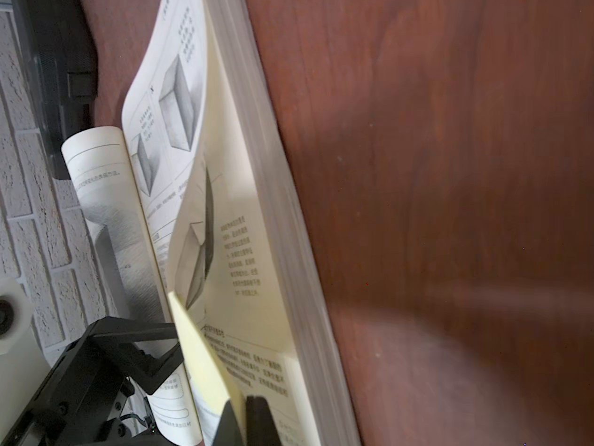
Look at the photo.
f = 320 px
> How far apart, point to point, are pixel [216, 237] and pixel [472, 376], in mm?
Estimated: 117 millimeters.
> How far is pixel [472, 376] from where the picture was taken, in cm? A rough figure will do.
The depth is 9 centimeters.
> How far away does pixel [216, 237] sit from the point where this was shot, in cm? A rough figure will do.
Depth: 16 centimeters.
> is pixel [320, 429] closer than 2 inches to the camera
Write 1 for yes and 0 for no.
0
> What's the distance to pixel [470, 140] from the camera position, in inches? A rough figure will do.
Roughly 3 inches.
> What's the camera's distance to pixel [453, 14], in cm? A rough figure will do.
Estimated at 8 centimeters.
